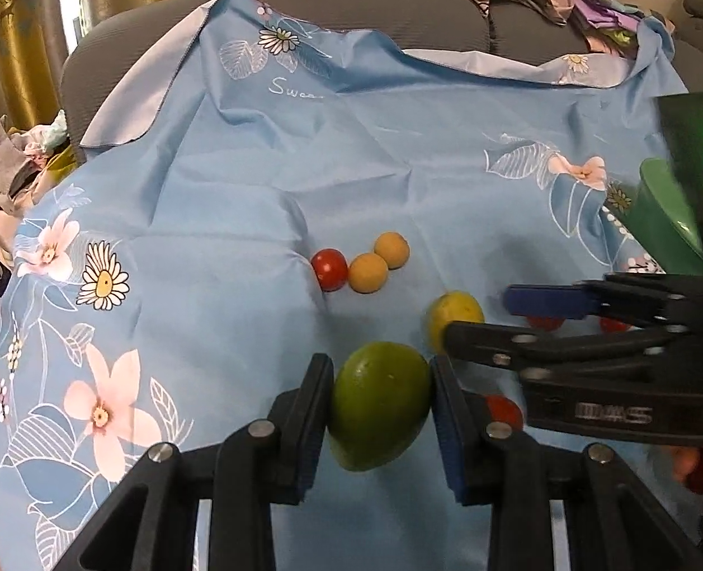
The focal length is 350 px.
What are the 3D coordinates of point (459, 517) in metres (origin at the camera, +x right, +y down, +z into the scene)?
(0.052, 0.119, 0.140)

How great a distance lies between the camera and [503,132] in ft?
1.281

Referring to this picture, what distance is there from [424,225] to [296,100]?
304 mm

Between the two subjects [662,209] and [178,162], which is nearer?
[662,209]

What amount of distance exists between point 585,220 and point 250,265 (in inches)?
11.68

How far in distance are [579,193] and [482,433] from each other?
0.983 feet

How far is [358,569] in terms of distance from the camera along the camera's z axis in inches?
4.90

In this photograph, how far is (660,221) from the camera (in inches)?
7.72

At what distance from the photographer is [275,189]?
25.3cm

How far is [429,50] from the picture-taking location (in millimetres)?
461

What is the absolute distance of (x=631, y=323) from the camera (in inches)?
5.08

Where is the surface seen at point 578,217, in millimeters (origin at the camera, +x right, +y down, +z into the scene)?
(217, -66, 273)

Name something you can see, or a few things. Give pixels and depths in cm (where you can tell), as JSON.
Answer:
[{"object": "blue floral cloth", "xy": [272, 182]}, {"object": "green fruit", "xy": [378, 405], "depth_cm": 9.6}, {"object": "grey sofa", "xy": [362, 3], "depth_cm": 41.1}, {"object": "green bowl", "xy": [664, 226], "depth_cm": 19.3}]

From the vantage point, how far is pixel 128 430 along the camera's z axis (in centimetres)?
16.6

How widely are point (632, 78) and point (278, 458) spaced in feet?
2.939

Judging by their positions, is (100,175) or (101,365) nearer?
(101,365)

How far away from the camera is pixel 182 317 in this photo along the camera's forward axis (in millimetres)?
214

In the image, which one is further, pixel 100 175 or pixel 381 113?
pixel 381 113
